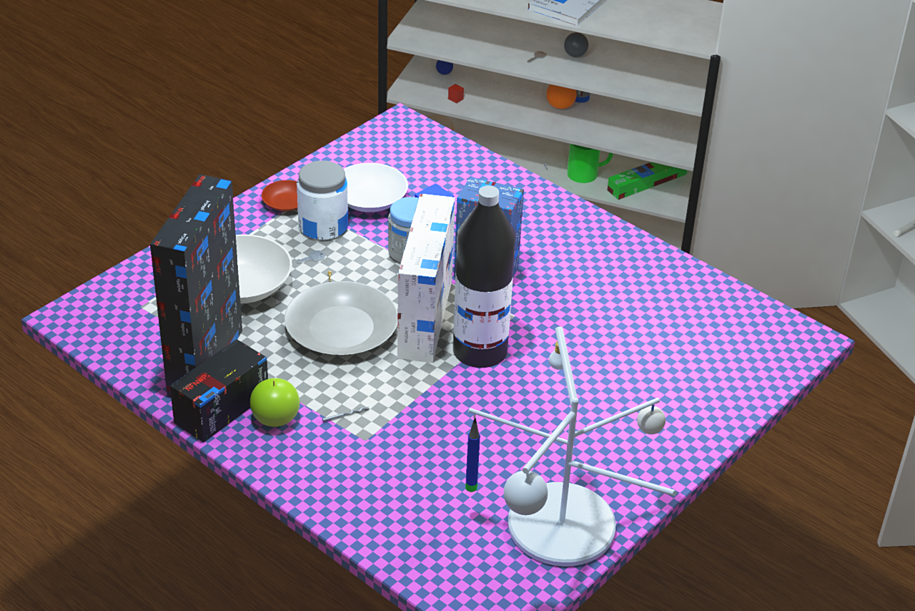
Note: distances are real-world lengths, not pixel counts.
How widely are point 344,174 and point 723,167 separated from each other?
4.024ft

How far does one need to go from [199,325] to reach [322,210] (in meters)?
0.42

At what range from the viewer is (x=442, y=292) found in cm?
257.1

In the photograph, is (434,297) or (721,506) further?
(721,506)

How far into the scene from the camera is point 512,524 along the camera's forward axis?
7.439 ft

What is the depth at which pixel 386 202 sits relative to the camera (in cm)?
286.0

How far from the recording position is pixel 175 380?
7.987 ft

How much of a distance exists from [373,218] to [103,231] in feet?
4.92

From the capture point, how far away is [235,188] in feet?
14.06

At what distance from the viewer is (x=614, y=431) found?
7.999ft

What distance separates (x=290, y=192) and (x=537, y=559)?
94.2 cm

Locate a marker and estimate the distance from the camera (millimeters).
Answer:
[472,458], 2215 millimeters

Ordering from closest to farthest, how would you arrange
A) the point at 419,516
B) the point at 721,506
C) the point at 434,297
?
1. the point at 419,516
2. the point at 434,297
3. the point at 721,506

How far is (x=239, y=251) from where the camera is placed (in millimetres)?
2710

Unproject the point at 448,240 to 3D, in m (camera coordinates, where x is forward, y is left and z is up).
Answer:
(2.564, 0.014, 0.104)

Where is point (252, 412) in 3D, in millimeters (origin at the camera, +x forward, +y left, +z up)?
(2402, 306, -160)

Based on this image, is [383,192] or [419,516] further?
[383,192]

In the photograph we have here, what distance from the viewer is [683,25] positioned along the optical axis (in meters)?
3.55
